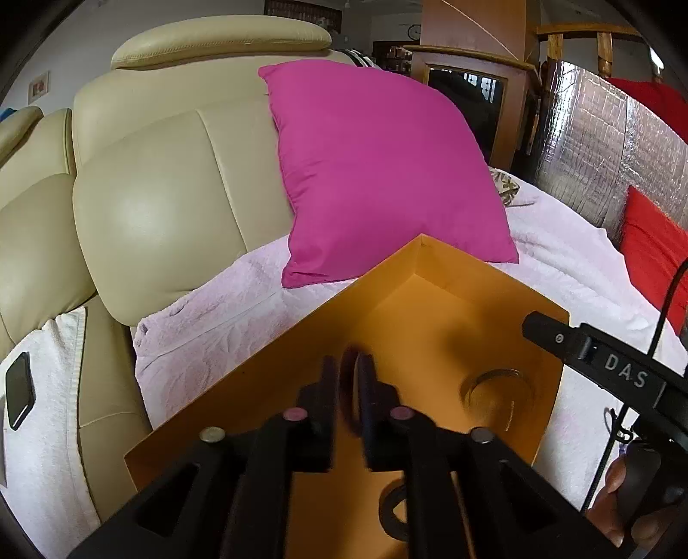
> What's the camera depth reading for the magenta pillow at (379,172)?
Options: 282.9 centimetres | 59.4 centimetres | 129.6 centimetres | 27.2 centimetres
27.2 centimetres
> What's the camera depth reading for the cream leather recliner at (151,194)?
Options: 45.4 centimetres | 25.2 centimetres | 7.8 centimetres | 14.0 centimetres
25.2 centimetres
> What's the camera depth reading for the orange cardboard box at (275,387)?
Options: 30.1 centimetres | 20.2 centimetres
20.2 centimetres
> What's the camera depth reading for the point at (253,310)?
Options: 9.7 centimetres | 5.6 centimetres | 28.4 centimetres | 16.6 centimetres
28.4 centimetres
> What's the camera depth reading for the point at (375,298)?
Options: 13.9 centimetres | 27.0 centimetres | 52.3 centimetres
27.0 centimetres
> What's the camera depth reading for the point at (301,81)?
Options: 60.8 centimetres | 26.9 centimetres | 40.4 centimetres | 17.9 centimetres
26.9 centimetres
